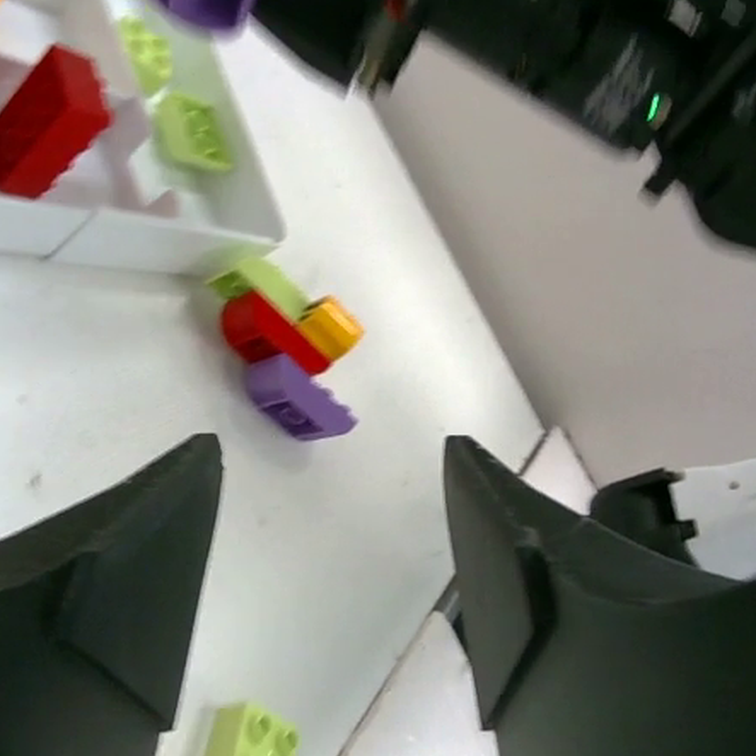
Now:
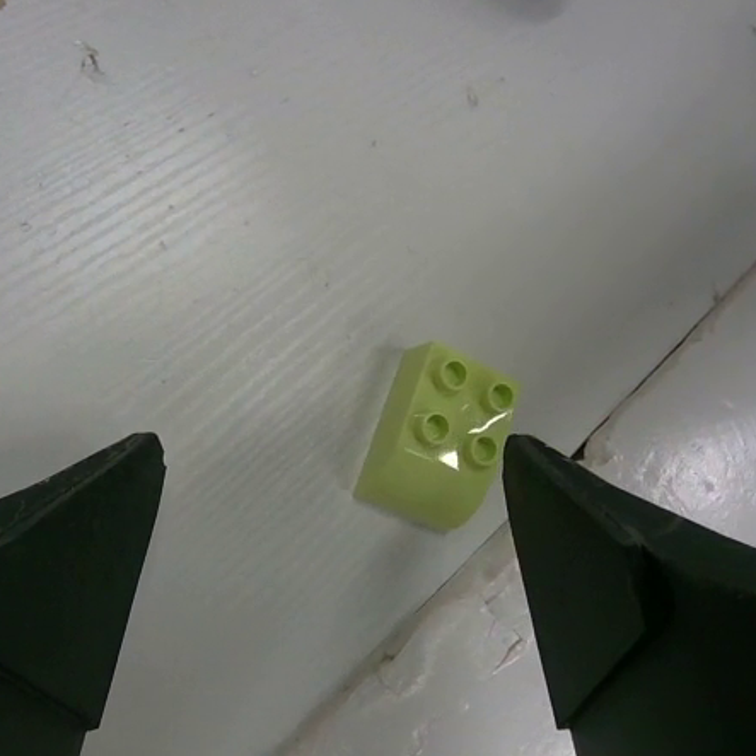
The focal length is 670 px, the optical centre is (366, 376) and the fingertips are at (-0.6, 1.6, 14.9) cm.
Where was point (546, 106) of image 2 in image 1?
[301, 529]
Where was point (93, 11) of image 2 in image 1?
[40, 446]
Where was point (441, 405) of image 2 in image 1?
[254, 752]
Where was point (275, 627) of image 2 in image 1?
out of view
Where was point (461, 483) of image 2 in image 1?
out of view
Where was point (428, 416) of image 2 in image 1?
out of view
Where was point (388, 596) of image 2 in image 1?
out of view
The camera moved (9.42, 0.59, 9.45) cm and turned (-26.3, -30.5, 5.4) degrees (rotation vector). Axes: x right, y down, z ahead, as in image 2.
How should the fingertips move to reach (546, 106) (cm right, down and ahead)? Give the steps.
Same point in image 1: (301, 529)
Lens distortion: small
With the camera's turn undone = (301, 529) rotated by (26.3, 30.5, -5.4) degrees = (686, 195)
Shift in x = 686 - 546 = 140 px
Pixels from centre = 686 - 366 = 320 px
Depth = (focal length · move right - pixels from centre · move ahead) / shift = (670 · 9.42 - 320 · 9.45) / 140 = (6311.4 - 3024) / 140 = 3287.4 / 140 = 23.5 cm
Right of the camera = (x - centre x) · depth / focal length = (546 - 366) · 23.5 / 670 = 6.3 cm
Down from the camera = (y - centre y) · depth / focal length = (106 - 376) · 23.5 / 670 = -9.5 cm
From the fingertips = (right, down, depth) - fingertips = (6.3, -9.5, 23.5) - (-0.6, 1.6, 14.9) = (6.9, -11.1, 8.6) cm
Between the fingers? no
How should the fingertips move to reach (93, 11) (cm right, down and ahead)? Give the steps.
Same point in image 1: (40, 446)
Lens distortion: small
With the camera's turn undone = (40, 446) rotated by (26.3, 30.5, -5.4) degrees = (411, 142)
Shift in x = 411 - 93 = 318 px
Pixels from centre = 411 - 366 = 45 px
Depth = (focal length · move right - pixels from centre · move ahead) / shift = (670 · 9.42 - 45 · 9.45) / 318 = (6311.4 - 425.25) / 318 = 5886.15 / 318 = 18.5 cm
Right of the camera ≈ -7.7 cm
Down from the camera ≈ -10.2 cm
From the fingertips = (right, down, depth) - fingertips = (-7.7, -10.2, 18.5) - (-0.6, 1.6, 14.9) = (-7.1, -11.8, 3.6) cm
Between the fingers? no
